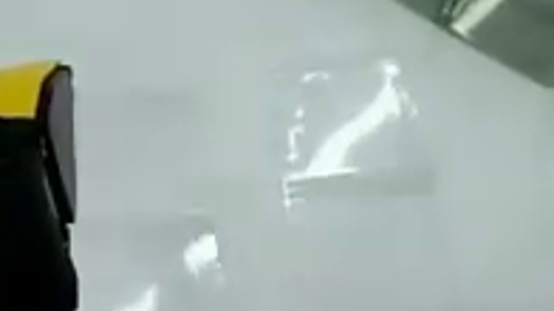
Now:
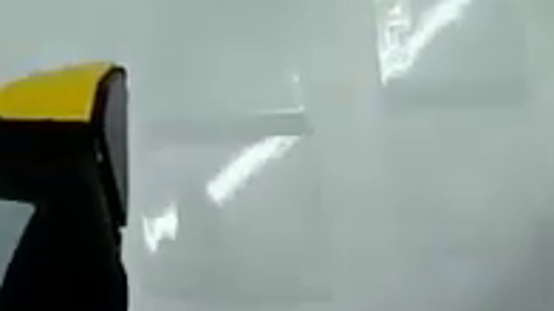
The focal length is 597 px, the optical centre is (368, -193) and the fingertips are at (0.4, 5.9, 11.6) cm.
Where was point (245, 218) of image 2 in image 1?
out of view
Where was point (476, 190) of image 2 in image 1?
[385, 284]
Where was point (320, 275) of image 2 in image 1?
out of view
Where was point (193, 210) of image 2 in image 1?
out of view
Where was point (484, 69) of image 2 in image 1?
[387, 166]
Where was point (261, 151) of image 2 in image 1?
[176, 253]
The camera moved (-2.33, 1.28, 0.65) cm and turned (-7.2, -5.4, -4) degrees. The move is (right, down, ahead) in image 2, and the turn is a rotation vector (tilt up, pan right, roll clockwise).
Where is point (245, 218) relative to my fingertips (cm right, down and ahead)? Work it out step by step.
Match in image 1: out of view, so can't triangulate
Depth by eye ~ 13.8 cm
Right of the camera ~ -3.5 cm
Down from the camera ~ 11.7 cm
From the fingertips = (right, down, depth) - fingertips = (-3.5, 11.7, 13.8) - (0.4, 5.9, 11.6) = (-3.9, 5.8, 2.2) cm
Would closing now pinch that exact spot? no
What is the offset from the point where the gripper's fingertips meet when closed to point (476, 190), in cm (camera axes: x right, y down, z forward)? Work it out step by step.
Match in image 1: (385, 284)
Lens distortion: too large to triangulate
Depth by eye ~ 15.1 cm
Right of the camera ~ 3.2 cm
Down from the camera ~ 11.6 cm
From the fingertips = (right, down, depth) - fingertips = (3.2, 11.6, 15.1) - (0.4, 5.9, 11.6) = (2.8, 5.7, 3.5) cm
Would closing now pinch that exact spot? no
